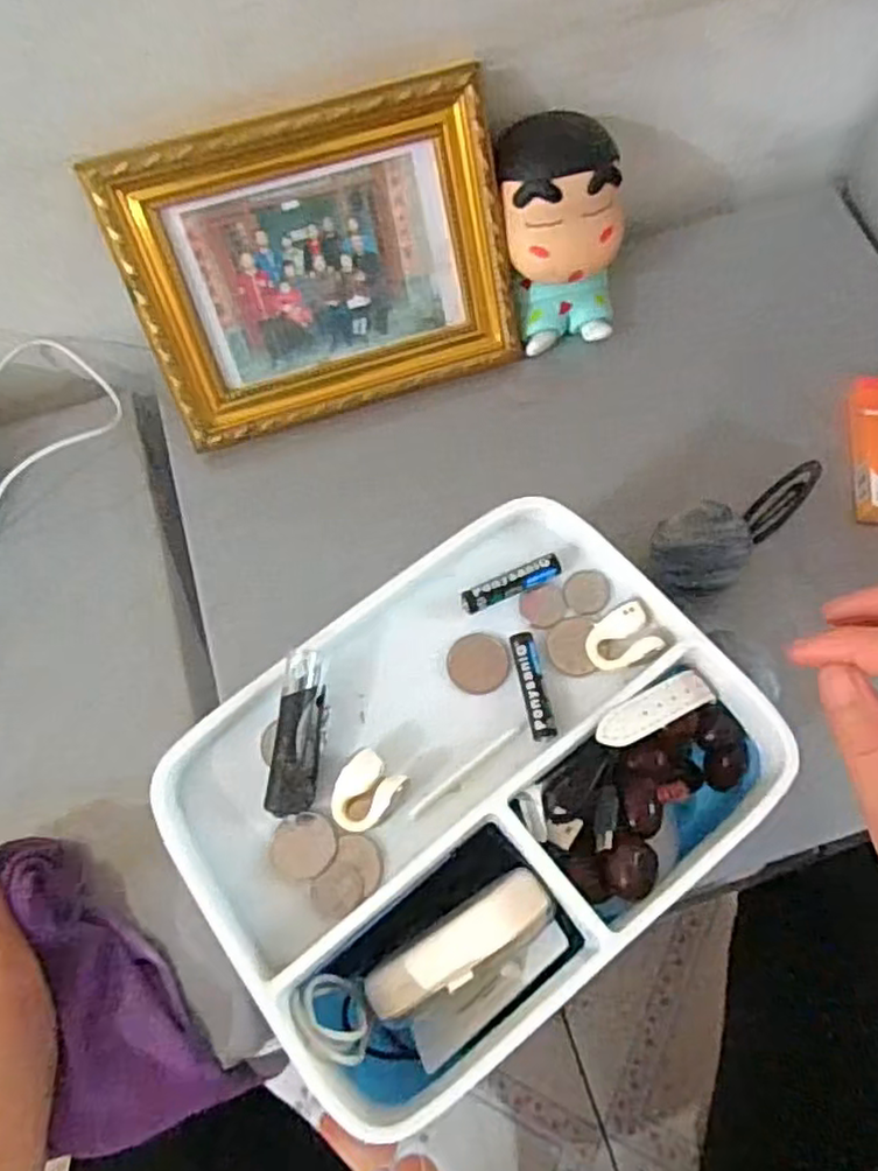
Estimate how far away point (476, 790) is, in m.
0.277
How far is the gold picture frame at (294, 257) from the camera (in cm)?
43.4
